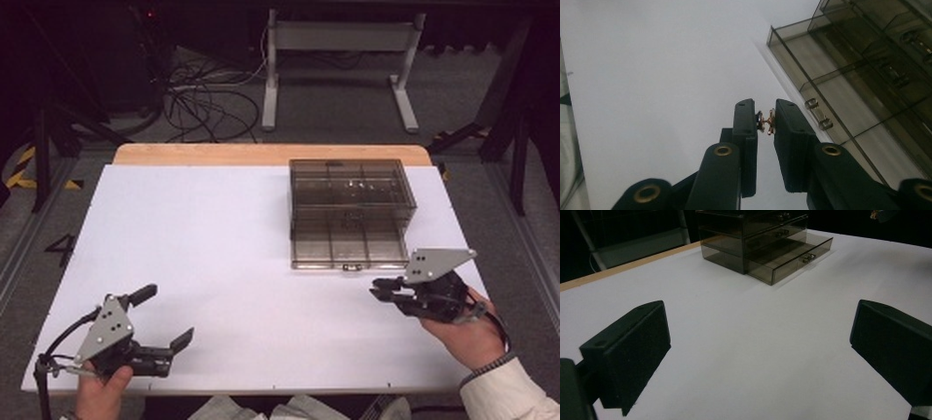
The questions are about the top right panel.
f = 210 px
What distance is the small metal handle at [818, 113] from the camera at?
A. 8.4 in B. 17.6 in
A.
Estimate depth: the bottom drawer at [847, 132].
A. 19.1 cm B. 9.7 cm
A.
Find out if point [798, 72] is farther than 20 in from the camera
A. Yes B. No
B.
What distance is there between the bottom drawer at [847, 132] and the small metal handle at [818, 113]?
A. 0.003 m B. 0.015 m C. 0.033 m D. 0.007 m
C.
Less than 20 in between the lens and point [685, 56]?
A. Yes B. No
A.
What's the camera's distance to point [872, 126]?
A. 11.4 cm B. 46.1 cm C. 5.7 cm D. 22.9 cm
D.
